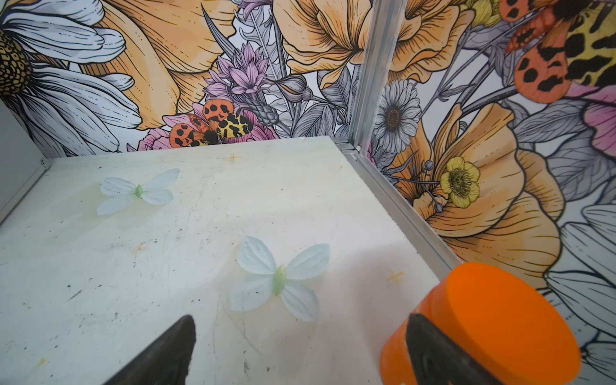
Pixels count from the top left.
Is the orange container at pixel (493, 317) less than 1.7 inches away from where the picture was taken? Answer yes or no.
no
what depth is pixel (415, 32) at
13.0 inches
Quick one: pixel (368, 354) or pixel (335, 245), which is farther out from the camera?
pixel (335, 245)
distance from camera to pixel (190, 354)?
3.5 inches
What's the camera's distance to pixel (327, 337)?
7.3 inches
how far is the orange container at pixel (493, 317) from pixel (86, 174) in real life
19.0 inches
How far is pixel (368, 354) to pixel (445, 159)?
10.6 inches
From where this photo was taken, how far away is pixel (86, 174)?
12.9 inches
